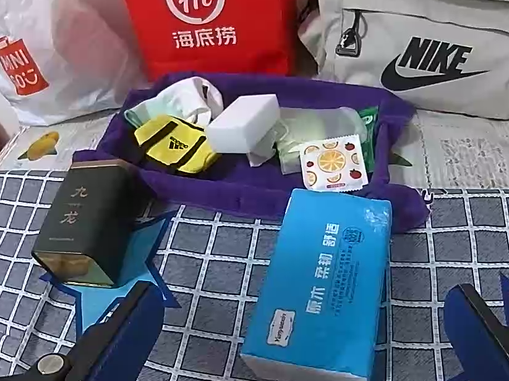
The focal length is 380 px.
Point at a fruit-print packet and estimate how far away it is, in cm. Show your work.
Position in the image: (334, 164)
Endpoints: (301, 172), (364, 159)
Size in pixels = sqrt((364 - 301)^2 + (172 - 159)^2) = 64 px
Actual size ≈ 6.6 cm
Depth = focal length * actual size / size in pixels = 380 * 6.6 / 64 = 39.2 cm
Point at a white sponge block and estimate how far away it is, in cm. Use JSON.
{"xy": [244, 121], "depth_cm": 38.4}
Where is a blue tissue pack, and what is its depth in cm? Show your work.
Position in the image: (328, 288)
Endpoints: (262, 285), (384, 297)
Size in pixels = sqrt((384 - 262)^2 + (297 - 285)^2) = 123 px
Actual size ≈ 8.9 cm
Depth = focal length * actual size / size in pixels = 380 * 8.9 / 123 = 27.5 cm
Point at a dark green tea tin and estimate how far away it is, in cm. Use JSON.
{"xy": [89, 223], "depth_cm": 31.1}
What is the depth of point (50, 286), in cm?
32.4
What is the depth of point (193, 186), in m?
0.375
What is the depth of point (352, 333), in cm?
23.9
